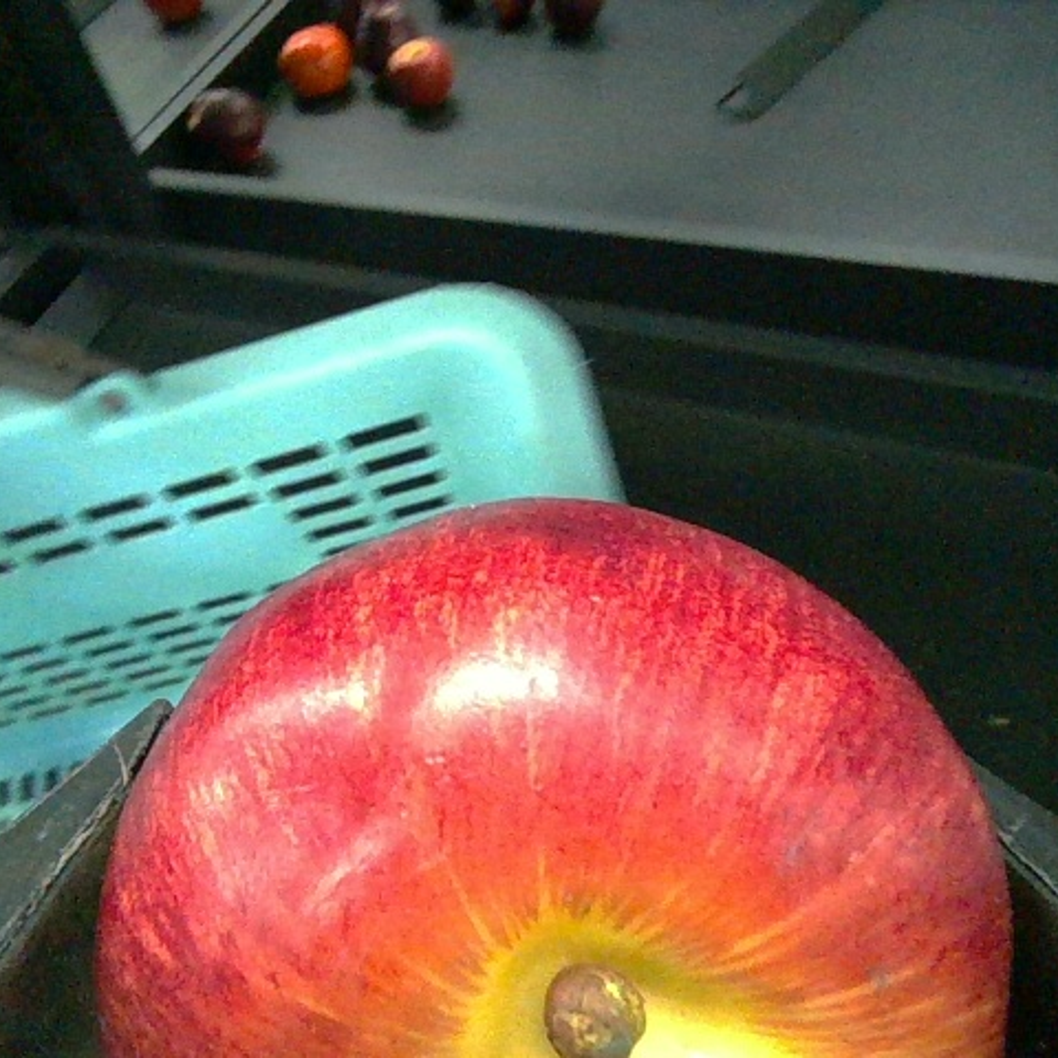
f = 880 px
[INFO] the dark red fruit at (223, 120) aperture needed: 8.9 cm.
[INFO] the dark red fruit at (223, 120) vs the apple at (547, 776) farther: The dark red fruit.
